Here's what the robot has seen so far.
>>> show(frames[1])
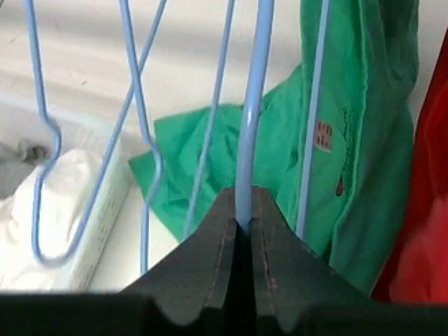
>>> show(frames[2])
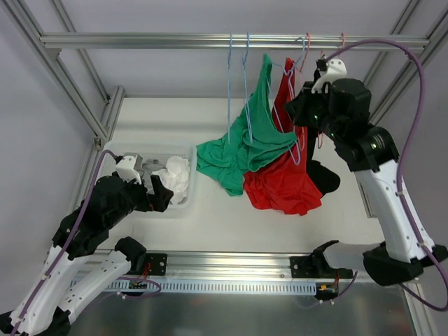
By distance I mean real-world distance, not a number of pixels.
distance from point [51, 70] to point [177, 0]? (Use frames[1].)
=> About 20.4 cm.
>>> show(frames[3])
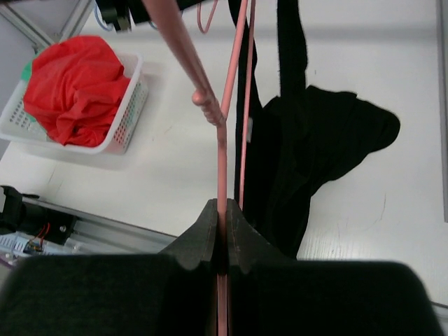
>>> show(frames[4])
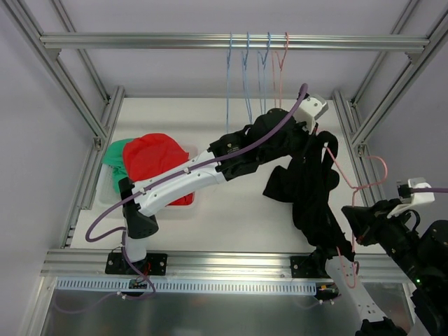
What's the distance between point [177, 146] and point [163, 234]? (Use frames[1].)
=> They're about 10.2 cm apart.
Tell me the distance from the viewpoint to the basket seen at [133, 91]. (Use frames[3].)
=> The camera is 60.0 cm from the basket seen at [133, 91].
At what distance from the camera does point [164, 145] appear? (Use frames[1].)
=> The depth is 63.2 cm.
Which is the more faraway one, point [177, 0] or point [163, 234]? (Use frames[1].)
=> Point [177, 0], by depth.
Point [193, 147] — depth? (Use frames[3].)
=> I'd estimate 61.7 cm.
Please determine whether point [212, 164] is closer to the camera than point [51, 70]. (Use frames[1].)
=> Yes
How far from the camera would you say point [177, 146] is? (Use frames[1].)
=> That's 62.8 cm.
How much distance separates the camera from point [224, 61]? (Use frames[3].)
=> Point [224, 61] sits about 68.7 cm away.
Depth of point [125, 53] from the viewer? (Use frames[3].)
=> Somewhere near 63.4 cm.
